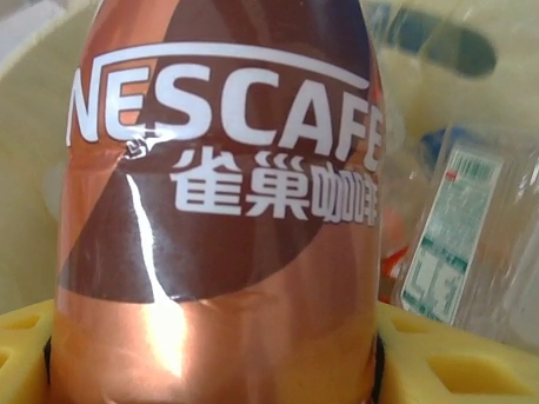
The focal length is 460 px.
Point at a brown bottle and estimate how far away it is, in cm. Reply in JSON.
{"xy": [220, 255], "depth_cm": 6.1}
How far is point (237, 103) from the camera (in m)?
0.063
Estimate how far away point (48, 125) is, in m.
0.214
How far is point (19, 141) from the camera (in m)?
0.198
